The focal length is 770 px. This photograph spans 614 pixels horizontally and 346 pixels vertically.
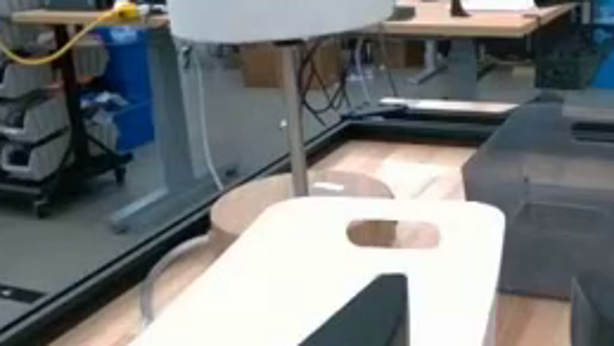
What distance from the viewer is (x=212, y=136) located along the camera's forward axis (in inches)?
144.44

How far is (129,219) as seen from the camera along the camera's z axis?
118.03 inches

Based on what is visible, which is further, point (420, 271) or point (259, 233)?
point (259, 233)

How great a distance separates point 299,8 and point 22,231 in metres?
2.762

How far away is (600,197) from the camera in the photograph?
0.442 meters

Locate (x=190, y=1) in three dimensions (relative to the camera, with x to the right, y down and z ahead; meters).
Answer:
(-0.072, -0.110, 0.509)

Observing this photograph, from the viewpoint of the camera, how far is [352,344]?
0.081 metres

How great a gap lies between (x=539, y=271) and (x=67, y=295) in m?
0.312

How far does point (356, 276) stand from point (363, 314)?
285 mm

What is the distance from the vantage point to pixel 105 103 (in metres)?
3.383

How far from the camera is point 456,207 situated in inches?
17.38

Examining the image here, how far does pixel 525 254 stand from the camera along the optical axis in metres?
0.478

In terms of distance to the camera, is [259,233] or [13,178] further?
[13,178]

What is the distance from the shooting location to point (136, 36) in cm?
341.4

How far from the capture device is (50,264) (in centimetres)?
273.3

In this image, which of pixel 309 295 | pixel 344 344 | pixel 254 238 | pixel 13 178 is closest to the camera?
pixel 344 344

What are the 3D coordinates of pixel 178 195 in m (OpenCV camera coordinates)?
(-0.499, 0.092, 3.201)

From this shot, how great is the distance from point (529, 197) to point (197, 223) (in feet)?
0.919

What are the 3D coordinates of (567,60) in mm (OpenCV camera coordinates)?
(755, -327, 2143)

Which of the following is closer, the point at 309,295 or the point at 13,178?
the point at 309,295

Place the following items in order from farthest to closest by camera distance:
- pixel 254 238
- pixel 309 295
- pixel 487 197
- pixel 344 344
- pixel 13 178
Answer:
pixel 13 178 > pixel 487 197 > pixel 254 238 > pixel 309 295 > pixel 344 344

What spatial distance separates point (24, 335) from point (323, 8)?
0.899 ft

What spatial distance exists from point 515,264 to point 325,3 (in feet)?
0.680
